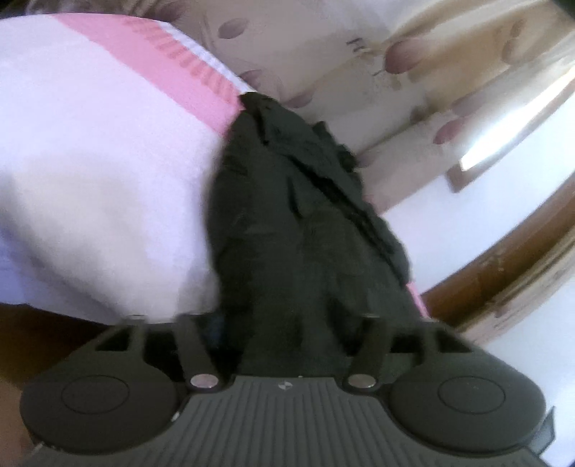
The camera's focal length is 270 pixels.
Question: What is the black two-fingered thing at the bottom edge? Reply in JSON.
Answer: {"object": "robot gripper"}

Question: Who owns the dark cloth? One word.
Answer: Unknown

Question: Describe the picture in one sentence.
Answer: A black gripper is at the bottom of a tilted view, in front of a dark piece of cloth lying between white and pink fabric and pale fabric with brownish-pink spots.

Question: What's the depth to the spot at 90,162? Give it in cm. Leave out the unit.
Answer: 11.8

